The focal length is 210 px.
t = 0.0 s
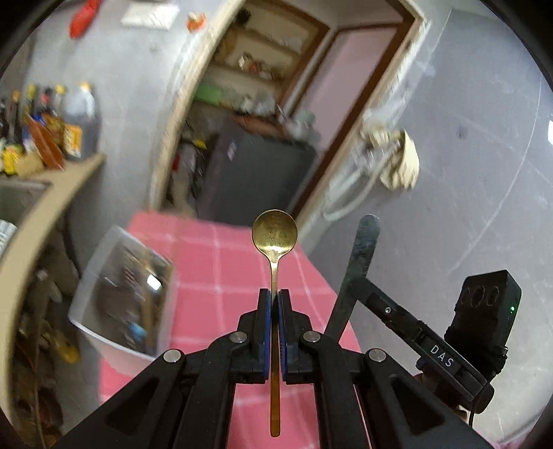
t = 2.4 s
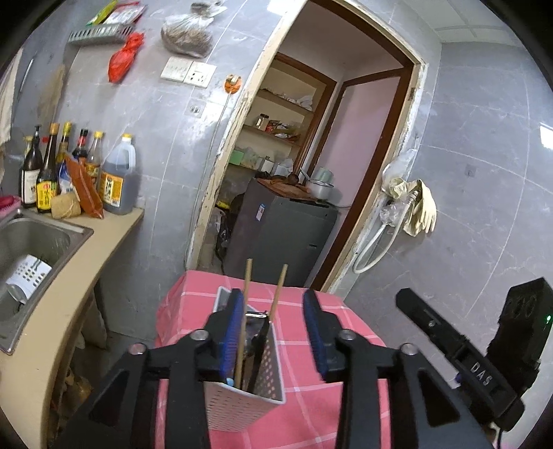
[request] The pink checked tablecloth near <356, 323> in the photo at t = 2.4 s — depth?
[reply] 51.6 centimetres from the camera.
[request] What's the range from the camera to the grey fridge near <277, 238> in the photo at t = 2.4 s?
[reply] 130.0 centimetres from the camera.
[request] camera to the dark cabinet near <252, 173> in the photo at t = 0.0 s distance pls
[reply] It's 119.0 centimetres away.
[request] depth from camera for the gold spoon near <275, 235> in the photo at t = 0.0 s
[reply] Its depth is about 14.1 centimetres.
